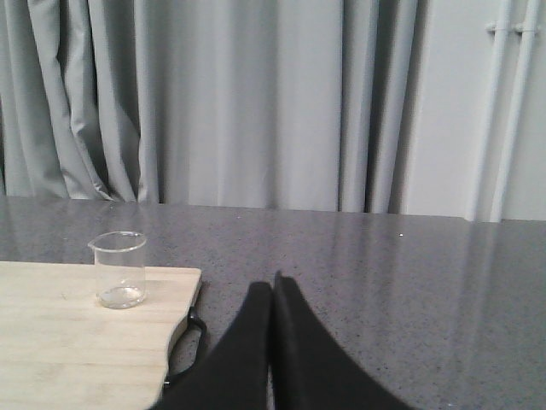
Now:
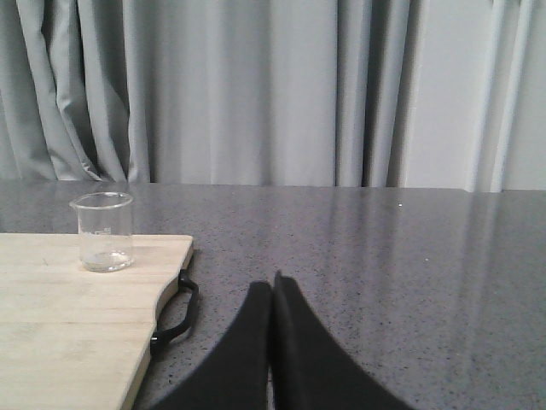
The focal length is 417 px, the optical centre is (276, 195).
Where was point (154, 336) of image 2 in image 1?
[167, 380]
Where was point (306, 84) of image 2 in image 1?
[312, 112]
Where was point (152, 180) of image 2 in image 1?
[161, 201]
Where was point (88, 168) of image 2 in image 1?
[99, 188]
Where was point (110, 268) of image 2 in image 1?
[124, 305]
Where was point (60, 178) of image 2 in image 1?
[72, 196]
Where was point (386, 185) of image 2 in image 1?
[388, 212]
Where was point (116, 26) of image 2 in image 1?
[130, 53]
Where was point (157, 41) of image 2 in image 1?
[169, 68]
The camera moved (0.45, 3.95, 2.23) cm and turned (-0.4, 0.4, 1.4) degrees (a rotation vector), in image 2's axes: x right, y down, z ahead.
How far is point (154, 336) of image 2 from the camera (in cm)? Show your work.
Same point in image 1: (167, 380)
Lens distortion: small
Without the rotation = (167, 380) rotated by (0.4, -0.4, -1.4) degrees = (169, 379)
Disparity in y = 379 - 336 = 43 px
Pixels from centre = 379 - 195 = 184 px
Depth = (focal length * move down - pixels from centre * move ahead) / disparity = (417 * 3.95 - 184 * 2.23) / 43 = (1647.15 - 410.32) / 43 = 1236.83 / 43 = 28.8 cm
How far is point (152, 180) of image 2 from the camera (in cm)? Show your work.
Same point in image 1: (161, 201)
Lens distortion: small
Without the rotation = (161, 201) rotated by (0.4, -0.4, -1.4) degrees = (158, 201)
Disparity in y = 201 - 180 = 21 px
Pixels from centre = 201 - 195 = 6 px
Depth = (focal length * move down - pixels from centre * move ahead) / disparity = (417 * 3.95 - 6 * 2.23) / 21 = (1647.15 - 13.38) / 21 = 1633.77 / 21 = 77.8 cm
